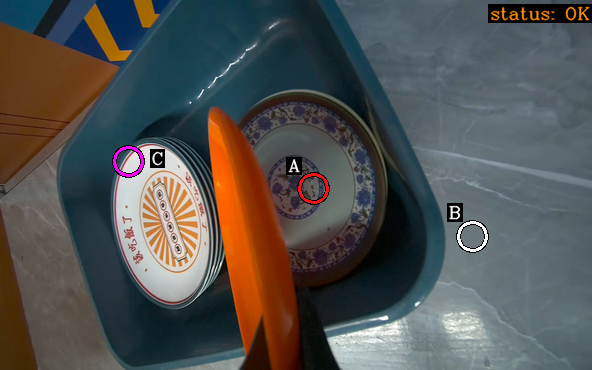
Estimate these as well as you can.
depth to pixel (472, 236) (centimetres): 15.5
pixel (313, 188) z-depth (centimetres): 18.0
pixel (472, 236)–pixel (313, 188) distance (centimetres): 12.3
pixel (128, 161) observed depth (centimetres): 25.2
